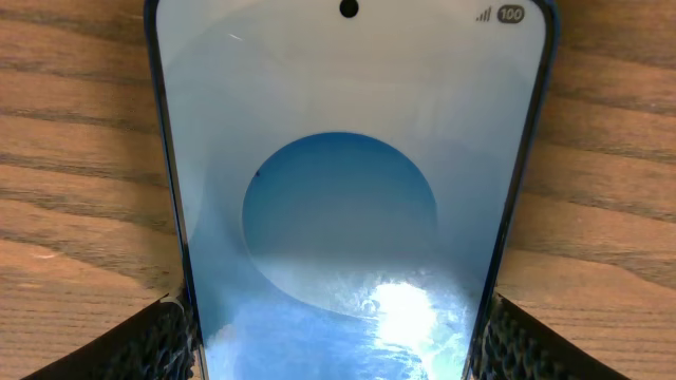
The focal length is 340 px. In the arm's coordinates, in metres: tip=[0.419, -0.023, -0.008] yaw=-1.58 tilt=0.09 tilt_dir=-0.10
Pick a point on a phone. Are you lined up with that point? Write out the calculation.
Phone: pixel (349, 107)
Spot straight below the gripper: (337, 311)
Gap right in the picture ≈ 0.002 m
Gap up in the picture ≈ 0.057 m
Picture right, in the arm's axes = (cos(yaw), sin(yaw)) = (cos(-1.58), sin(-1.58)) = (-0.009, -1.000)
Picture up, in the arm's axes = (-sin(yaw), cos(yaw)) = (1.000, -0.009)
Move = gap right × picture right + gap up × picture up = 0.002 × (-0.009, -1.000) + 0.057 × (1.000, -0.009) = (0.057, -0.003) m
Target = tip + move = (0.419, -0.023) + (0.057, -0.003) = (0.476, -0.026) m
Distance to move = √(0.057² + (-0.003)²) = 0.057 m
Lined up (within 0.02 m)? 0.057 ≥ 0.02, so no
